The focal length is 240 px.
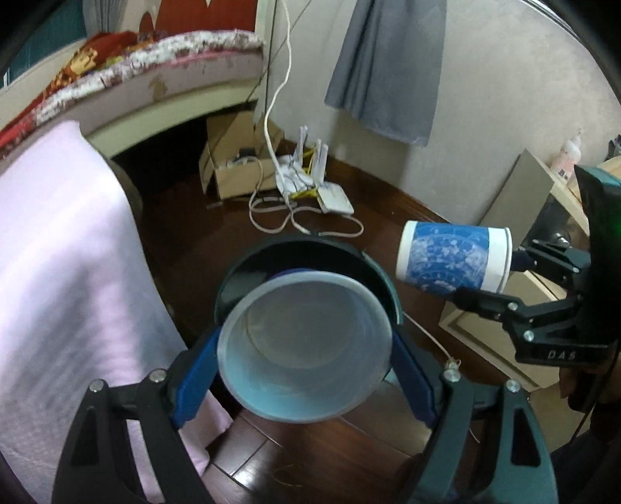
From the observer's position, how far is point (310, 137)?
2.795ft

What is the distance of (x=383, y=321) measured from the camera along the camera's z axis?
0.101 m

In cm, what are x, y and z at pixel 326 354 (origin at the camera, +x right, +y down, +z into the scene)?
(1.4, 5.4, 13.4)

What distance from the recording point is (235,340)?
0.110m

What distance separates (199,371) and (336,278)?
67mm

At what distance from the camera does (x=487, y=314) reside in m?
0.118

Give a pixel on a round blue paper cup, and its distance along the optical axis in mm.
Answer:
[302, 349], 135 mm

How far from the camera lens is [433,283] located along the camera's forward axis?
15.6 centimetres

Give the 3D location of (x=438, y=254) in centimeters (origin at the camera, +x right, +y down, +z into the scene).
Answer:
(9.5, -0.7, 14.7)

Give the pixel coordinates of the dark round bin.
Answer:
[382, 279]

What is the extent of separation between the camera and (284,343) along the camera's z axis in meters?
0.134

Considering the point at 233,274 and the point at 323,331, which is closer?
the point at 323,331

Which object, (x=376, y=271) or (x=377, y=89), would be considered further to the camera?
(x=377, y=89)

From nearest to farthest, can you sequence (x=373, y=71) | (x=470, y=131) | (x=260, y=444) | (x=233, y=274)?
(x=233, y=274)
(x=260, y=444)
(x=373, y=71)
(x=470, y=131)

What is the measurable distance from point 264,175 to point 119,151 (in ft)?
1.577

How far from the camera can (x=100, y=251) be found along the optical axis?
0.082m

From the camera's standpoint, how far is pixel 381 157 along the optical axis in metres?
0.737

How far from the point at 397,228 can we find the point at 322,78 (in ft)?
1.959

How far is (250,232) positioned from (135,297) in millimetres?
581
